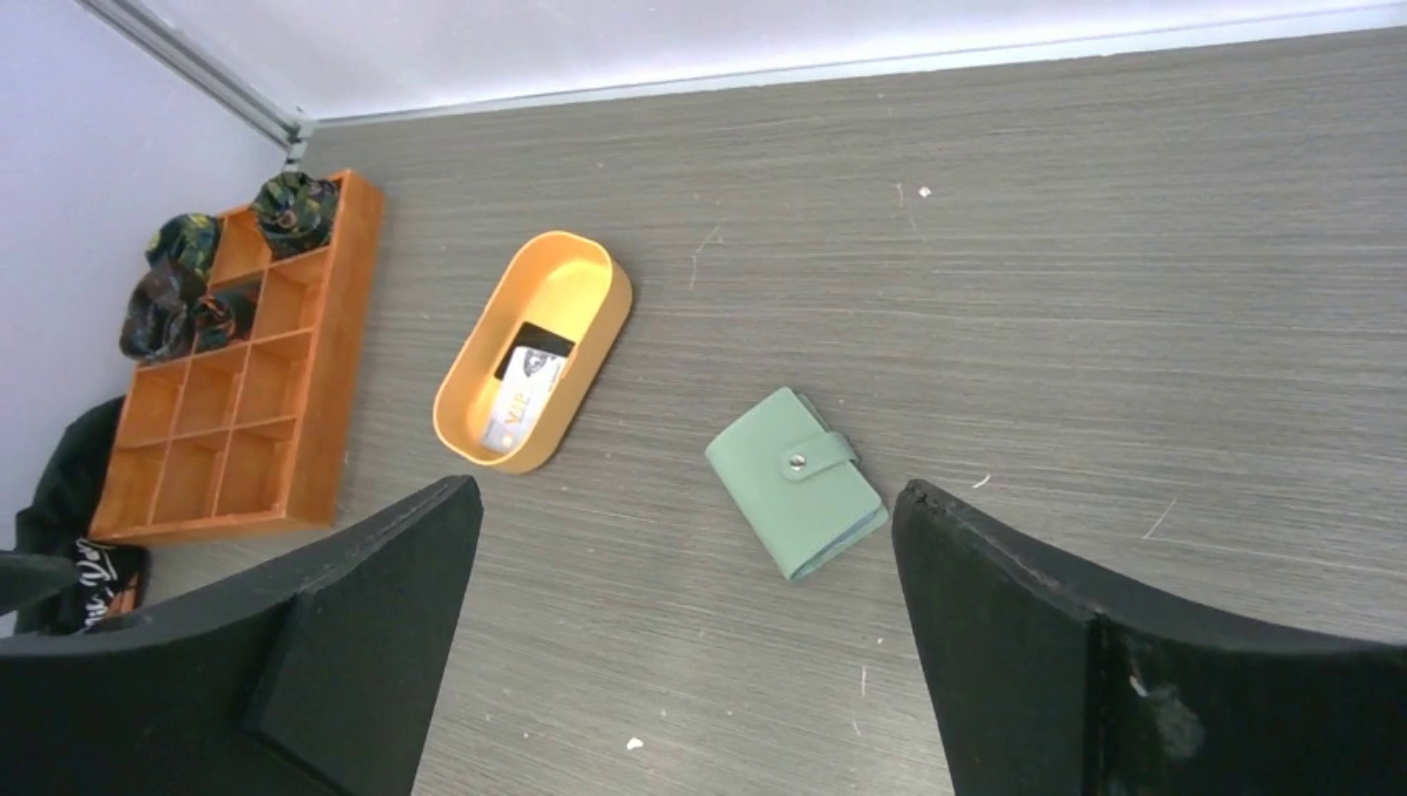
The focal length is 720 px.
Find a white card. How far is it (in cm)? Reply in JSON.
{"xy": [535, 365], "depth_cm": 57.6}
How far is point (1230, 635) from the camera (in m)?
0.066
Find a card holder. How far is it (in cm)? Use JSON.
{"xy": [783, 460], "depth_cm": 45.7}
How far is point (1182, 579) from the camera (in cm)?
37.4
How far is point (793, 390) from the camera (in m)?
0.494
